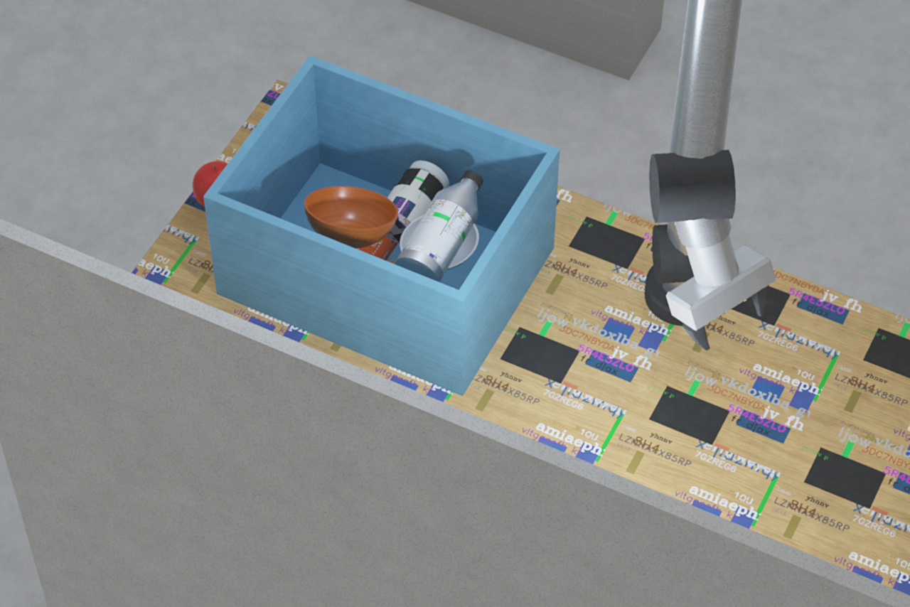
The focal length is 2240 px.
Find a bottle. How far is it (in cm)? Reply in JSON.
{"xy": [442, 229], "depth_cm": 308.2}
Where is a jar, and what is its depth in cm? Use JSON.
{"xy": [415, 194], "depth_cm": 320.7}
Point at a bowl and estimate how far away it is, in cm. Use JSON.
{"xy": [350, 215], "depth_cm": 320.8}
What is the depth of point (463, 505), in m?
2.646
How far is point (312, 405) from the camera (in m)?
2.637
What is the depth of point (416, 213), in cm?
319.7
